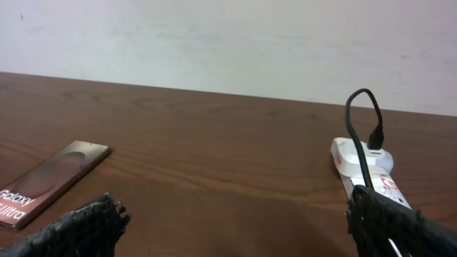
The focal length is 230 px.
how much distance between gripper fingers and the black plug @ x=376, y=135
approx. 31.7 centimetres

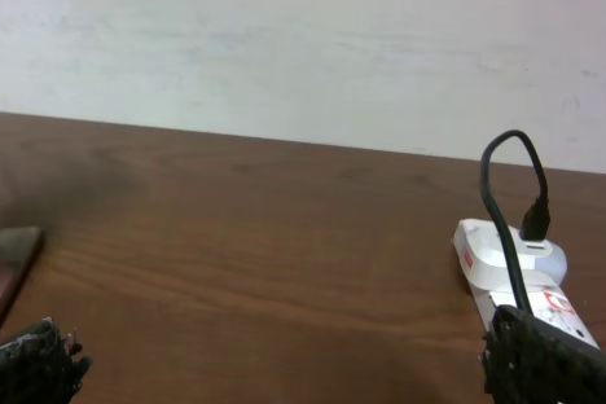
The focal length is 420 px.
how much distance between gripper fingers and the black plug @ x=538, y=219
approx. 32.0 centimetres

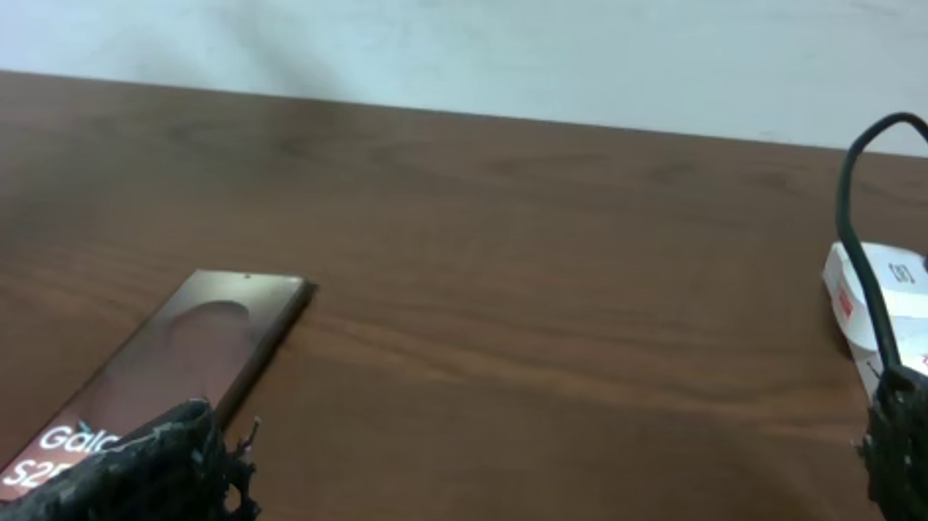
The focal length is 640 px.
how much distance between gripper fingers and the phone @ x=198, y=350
approx. 28.9 centimetres

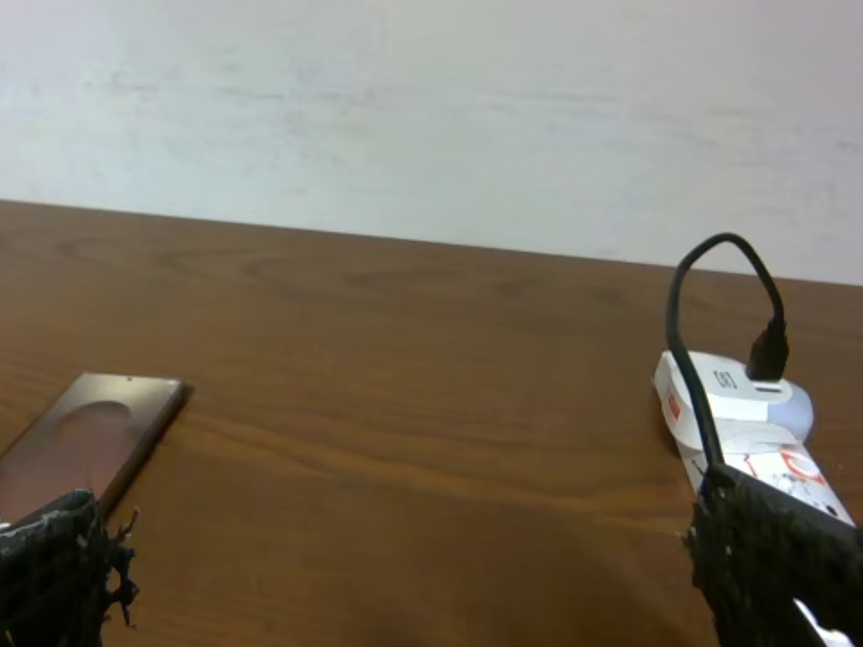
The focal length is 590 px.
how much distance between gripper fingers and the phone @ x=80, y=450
approx. 28.9 centimetres

